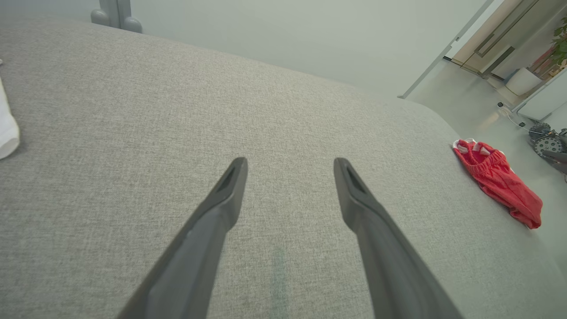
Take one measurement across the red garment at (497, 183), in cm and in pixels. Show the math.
True size ≈ 5.8 cm
Opposite edges: (485, 194), (512, 171)
Apparent size = √((512 - 485)² + (194 - 171)²) = 35 px
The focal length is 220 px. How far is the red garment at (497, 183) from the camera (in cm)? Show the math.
Depth = focal length × true size / apparent size = 220 × 5.8 / 35 = 36.5 cm
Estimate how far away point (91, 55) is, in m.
0.222
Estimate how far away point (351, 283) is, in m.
0.174
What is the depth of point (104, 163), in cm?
15.4
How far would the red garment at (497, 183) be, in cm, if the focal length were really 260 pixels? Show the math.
Depth = focal length × true size / apparent size = 260 × 5.8 / 35 = 43.1 cm
